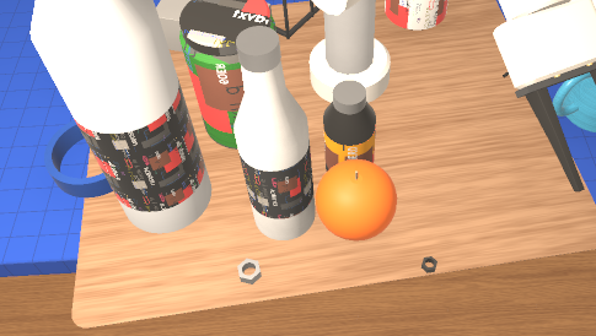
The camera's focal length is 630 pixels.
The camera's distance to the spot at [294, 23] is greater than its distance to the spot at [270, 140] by 29.7 centimetres.
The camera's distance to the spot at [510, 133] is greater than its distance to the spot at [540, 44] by 17.7 centimetres.
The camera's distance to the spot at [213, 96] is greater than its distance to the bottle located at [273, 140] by 11.6 centimetres.
